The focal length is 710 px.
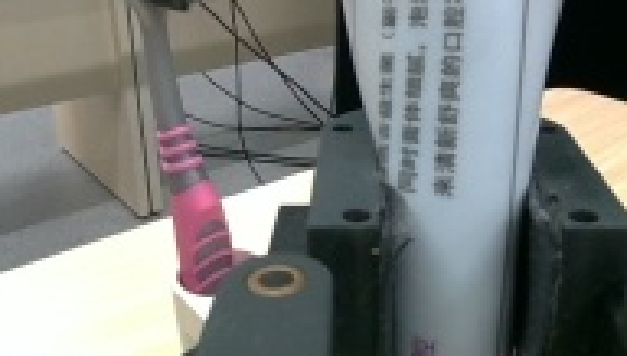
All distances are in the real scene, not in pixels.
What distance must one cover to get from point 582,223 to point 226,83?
54.03 inches

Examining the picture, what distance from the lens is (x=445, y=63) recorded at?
70mm

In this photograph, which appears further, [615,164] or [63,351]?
[615,164]

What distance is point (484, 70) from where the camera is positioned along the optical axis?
7.0 cm

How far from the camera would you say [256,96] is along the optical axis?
146.1cm

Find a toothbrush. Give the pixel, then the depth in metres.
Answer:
(164, 53), 0.141 metres

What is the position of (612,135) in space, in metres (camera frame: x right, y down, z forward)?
(0.208, -0.029, 0.475)

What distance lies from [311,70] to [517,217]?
1427mm

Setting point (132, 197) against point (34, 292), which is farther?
point (132, 197)

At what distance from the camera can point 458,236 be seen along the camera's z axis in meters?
0.079

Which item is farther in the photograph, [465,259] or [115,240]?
[115,240]

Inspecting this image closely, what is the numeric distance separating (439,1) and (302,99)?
1.485 m

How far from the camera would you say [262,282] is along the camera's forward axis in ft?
0.240

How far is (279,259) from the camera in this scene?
7.5 cm

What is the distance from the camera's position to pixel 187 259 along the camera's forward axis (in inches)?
6.09

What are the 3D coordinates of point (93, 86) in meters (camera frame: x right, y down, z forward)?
(-0.378, -0.160, 1.251)

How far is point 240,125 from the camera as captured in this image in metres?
1.547

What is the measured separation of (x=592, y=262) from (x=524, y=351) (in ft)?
0.052
